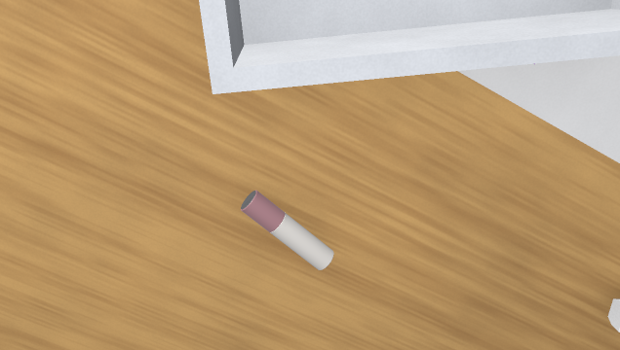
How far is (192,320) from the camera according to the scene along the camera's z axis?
0.21m

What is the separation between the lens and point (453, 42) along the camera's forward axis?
12.9cm

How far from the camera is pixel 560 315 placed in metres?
0.23

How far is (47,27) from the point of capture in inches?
6.28

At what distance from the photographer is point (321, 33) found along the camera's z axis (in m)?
0.17

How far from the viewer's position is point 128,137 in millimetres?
178

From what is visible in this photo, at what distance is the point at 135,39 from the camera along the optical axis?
0.538ft

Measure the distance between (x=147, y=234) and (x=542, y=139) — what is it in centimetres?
16.9

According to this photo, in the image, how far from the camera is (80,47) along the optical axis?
16.3 cm

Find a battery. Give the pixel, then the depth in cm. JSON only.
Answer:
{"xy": [287, 230], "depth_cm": 18.9}

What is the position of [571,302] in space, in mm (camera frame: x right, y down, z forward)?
(120, 59, 226)

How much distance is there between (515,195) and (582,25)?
0.08m

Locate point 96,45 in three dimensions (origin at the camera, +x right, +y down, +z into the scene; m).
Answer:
(-0.080, -0.049, 0.164)
